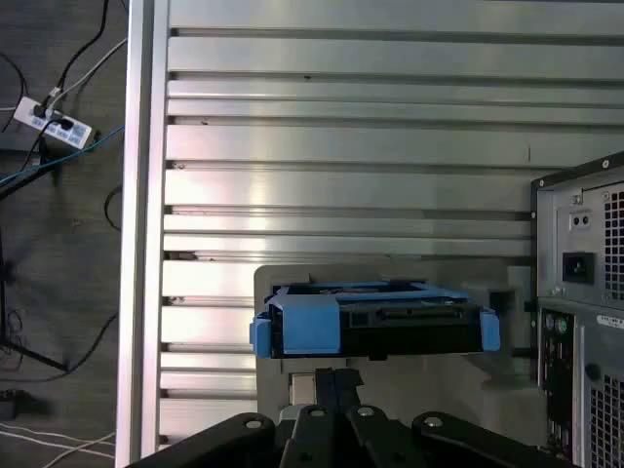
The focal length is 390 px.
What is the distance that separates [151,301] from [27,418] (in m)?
1.191

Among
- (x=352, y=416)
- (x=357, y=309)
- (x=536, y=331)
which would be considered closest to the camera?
(x=352, y=416)

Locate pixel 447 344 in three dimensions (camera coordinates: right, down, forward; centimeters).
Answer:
(6.4, 5.0, 18.0)

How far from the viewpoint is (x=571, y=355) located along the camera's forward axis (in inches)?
11.22

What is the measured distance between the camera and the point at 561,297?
0.313m

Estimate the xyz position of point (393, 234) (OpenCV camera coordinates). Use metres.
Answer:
(0.073, -0.003, 0.339)

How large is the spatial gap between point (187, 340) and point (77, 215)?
104.0 cm

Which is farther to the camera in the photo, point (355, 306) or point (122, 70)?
point (122, 70)

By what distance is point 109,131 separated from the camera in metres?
1.179

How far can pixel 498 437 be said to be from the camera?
0.095 metres

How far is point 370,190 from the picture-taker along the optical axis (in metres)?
0.340

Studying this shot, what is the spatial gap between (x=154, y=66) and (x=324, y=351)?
0.299 m

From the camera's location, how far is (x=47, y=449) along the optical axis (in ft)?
3.787

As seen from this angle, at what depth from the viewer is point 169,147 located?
34.1 cm

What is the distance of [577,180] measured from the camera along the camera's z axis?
29.0 centimetres

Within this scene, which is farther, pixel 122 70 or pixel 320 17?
pixel 122 70

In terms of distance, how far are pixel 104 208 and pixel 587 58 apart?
1.205 metres

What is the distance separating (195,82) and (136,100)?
5.4 centimetres

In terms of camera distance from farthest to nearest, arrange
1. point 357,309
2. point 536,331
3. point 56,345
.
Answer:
1. point 56,345
2. point 536,331
3. point 357,309

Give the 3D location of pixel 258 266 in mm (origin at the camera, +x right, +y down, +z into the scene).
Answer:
(-44, 25, 337)

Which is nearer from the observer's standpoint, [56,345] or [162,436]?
[162,436]

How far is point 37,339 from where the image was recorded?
3.804ft

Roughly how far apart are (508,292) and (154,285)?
0.950 ft
